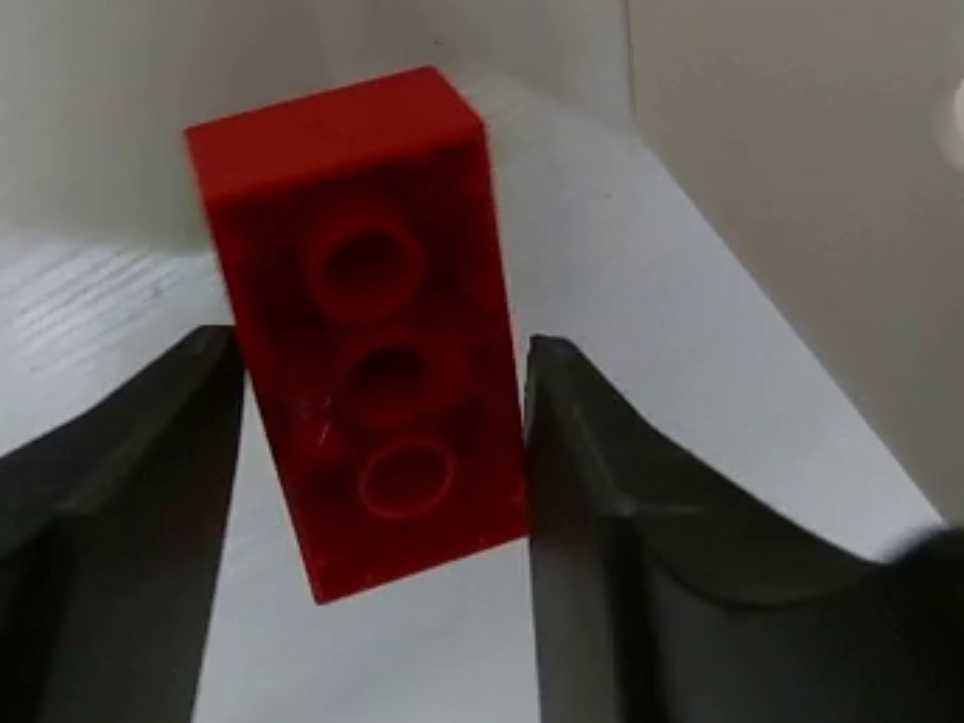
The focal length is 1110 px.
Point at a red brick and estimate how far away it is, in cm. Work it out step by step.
Location: (371, 365)
Edges: (325, 92), (446, 562)
Size in the image = √((446 - 325)² + (562 - 92)²) = 485 px
Physical size ≈ 6.4 cm
Distance = focal length · physical size / size in the image = 1110 · 6.4 / 485 = 14.6 cm
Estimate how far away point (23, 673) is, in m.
0.07
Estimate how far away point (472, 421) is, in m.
0.14
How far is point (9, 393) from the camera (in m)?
0.17
